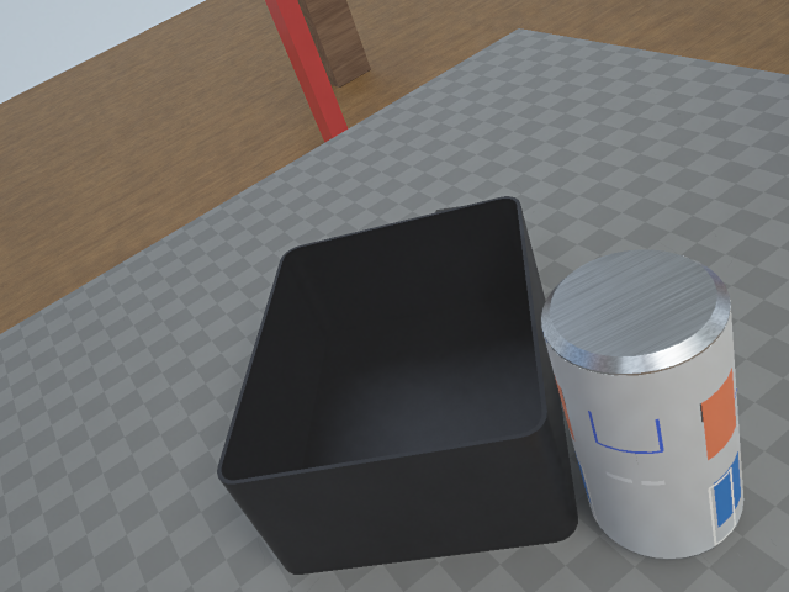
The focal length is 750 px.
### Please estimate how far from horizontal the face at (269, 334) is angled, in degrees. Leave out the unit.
90

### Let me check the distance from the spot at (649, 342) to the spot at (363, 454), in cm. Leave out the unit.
20.9

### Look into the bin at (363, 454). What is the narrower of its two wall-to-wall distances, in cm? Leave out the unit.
14.6

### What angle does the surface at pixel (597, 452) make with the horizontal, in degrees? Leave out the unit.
90

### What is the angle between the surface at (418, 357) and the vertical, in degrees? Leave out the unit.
90

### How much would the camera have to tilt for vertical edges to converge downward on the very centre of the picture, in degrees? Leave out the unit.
54

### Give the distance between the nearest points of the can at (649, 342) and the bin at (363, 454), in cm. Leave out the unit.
0.6

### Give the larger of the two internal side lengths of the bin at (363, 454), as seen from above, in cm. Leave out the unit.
17.8

